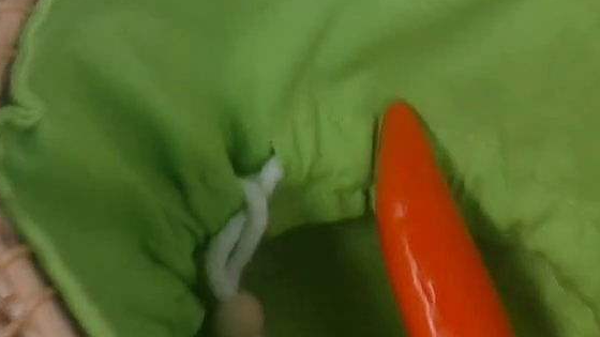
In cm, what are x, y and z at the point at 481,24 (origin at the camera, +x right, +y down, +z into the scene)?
(4.5, -3.6, 24.3)

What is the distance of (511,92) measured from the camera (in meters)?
0.254

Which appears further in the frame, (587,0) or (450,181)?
(450,181)

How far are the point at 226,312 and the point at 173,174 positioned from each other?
4.3 cm

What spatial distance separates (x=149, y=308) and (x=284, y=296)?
5.2 centimetres

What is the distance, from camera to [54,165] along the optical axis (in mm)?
206

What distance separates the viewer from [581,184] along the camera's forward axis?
256 mm

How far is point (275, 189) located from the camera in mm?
274

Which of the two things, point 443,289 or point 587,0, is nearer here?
point 587,0

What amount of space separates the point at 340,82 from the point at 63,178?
0.089 m

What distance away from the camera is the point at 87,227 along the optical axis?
21.8 cm

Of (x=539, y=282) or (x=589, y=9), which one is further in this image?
(x=539, y=282)

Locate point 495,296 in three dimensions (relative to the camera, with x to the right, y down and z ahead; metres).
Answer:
(0.049, 0.032, 0.245)

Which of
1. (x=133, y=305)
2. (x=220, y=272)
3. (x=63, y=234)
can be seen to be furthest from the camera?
(x=220, y=272)

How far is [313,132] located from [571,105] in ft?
0.233

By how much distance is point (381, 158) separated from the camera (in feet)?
0.887

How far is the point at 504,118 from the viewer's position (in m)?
0.262

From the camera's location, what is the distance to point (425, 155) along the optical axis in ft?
0.880

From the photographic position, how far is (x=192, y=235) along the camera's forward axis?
260 millimetres

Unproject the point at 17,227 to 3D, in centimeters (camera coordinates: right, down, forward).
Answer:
(-5.1, 1.1, 17.6)

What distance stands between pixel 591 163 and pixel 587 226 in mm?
21

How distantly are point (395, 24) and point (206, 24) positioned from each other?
0.162 feet

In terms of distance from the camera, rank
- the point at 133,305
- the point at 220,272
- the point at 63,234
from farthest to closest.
1. the point at 220,272
2. the point at 133,305
3. the point at 63,234
